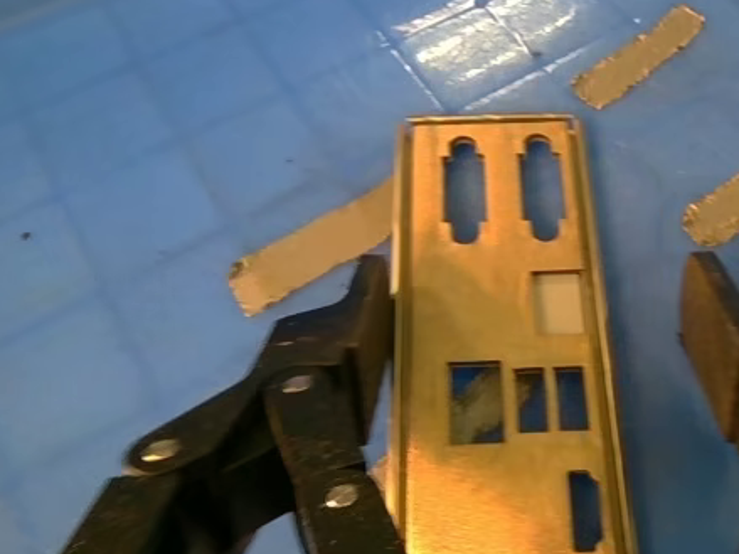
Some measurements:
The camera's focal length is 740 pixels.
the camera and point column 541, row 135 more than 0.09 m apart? yes
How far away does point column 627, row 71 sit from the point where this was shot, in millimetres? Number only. 193
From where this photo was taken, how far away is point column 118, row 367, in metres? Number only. 0.175
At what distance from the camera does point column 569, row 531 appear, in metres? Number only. 0.142
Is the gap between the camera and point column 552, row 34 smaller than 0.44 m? yes
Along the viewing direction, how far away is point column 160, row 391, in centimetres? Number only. 17.1
